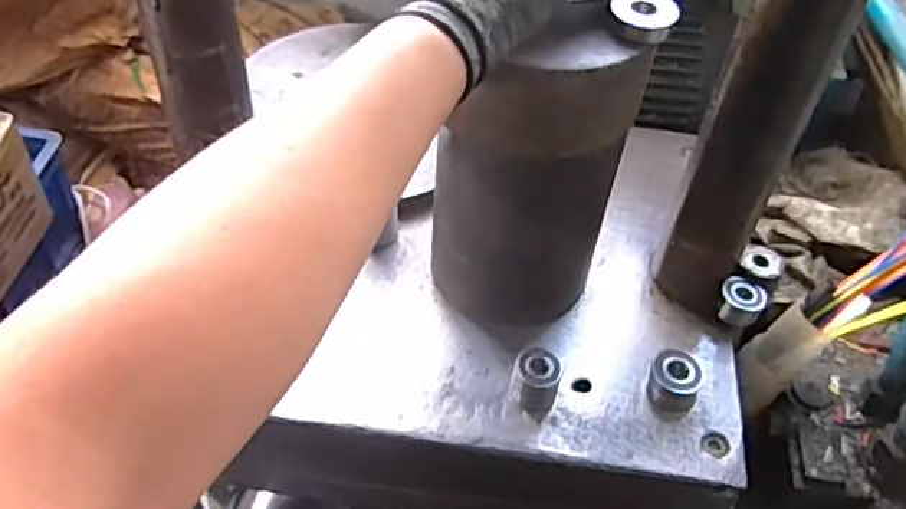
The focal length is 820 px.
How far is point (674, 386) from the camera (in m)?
0.591
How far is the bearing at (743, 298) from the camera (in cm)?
65.3
